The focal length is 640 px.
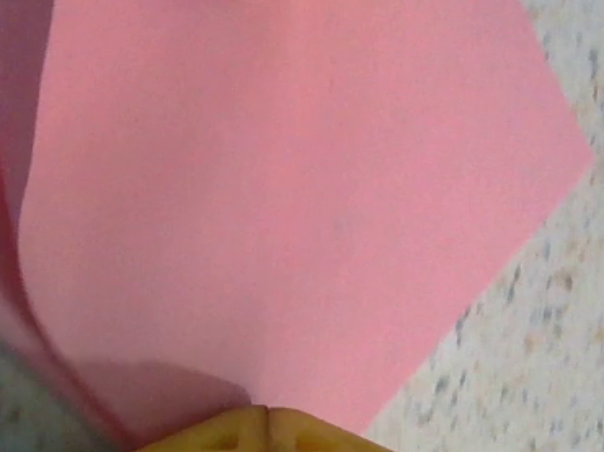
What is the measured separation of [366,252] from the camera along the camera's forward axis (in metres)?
0.103

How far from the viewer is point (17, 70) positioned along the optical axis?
7.2 cm

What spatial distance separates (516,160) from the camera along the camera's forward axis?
0.390 ft

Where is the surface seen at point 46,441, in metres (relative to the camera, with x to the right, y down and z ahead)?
(-0.033, 0.027, 0.079)

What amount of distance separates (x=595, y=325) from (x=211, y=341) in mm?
87

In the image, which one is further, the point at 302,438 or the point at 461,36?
the point at 461,36

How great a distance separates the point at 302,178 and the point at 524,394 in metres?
0.066

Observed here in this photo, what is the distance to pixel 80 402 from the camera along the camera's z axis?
8.1cm

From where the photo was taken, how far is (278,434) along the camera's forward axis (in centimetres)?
8.2

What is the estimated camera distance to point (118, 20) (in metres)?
0.079

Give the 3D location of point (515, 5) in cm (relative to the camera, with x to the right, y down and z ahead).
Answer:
(3.8, -3.9, 11.5)

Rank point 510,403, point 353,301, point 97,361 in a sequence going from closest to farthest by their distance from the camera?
1. point 97,361
2. point 353,301
3. point 510,403

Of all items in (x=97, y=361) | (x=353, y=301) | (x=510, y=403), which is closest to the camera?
(x=97, y=361)

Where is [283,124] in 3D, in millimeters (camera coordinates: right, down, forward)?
(-3, -15, 93)

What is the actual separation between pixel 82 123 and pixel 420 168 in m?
0.056

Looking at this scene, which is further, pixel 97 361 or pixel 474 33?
pixel 474 33

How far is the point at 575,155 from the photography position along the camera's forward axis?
0.128 m

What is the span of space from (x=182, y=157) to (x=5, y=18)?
2.7 cm

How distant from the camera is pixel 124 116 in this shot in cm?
8.0

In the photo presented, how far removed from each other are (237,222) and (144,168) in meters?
0.016

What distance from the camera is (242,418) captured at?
8.7 cm

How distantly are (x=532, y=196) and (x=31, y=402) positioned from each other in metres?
0.093

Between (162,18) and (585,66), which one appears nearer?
(162,18)
